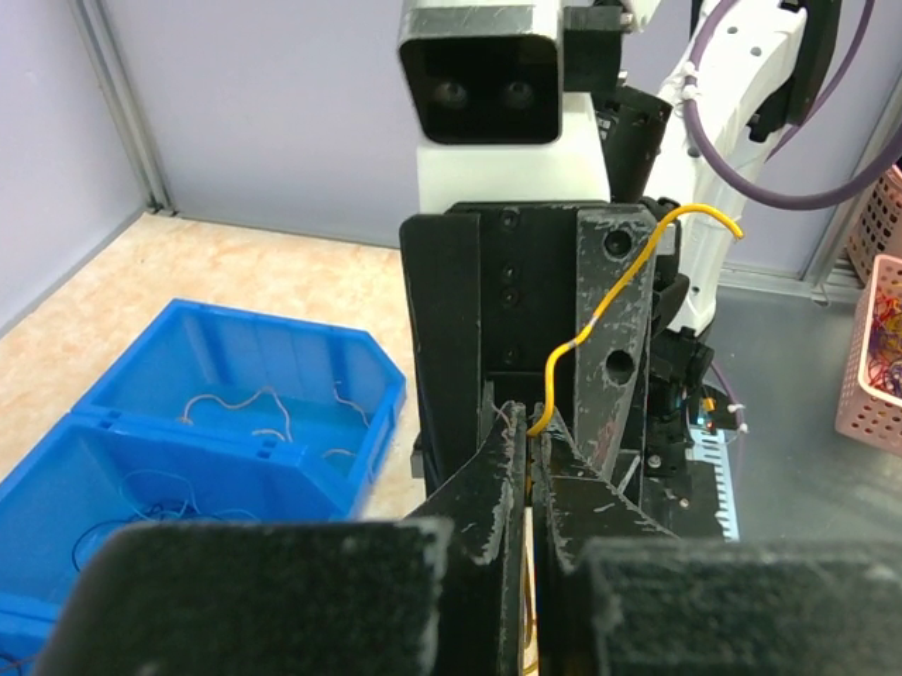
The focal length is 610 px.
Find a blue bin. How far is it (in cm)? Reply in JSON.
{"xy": [214, 358], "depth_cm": 64.3}
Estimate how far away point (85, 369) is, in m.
0.675
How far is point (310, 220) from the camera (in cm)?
95.9
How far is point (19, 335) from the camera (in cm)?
70.4
